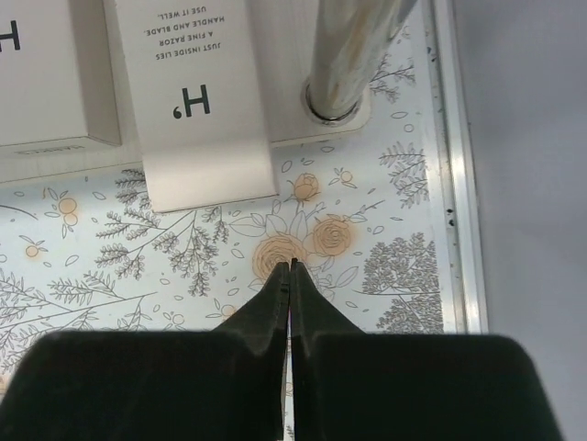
### whats closer to the camera pixel (522, 94) or pixel (428, 258)
pixel (522, 94)

### whats closer to the camera pixel (23, 272) or pixel (330, 74)
pixel (330, 74)

### whats closer to the camera pixel (430, 178) or pixel (74, 144)
pixel (74, 144)

### What's the z-distance of pixel (520, 192) from the camera (cm)? A rough figure will do.
about 23 cm

### How far is pixel (430, 178) located from pixel (428, 258) (cm)? A rough figure will do.
about 6 cm

### Straight-line distance, pixel (74, 144) to pixel (23, 272) (cm)? A rough figure will do.
about 15 cm

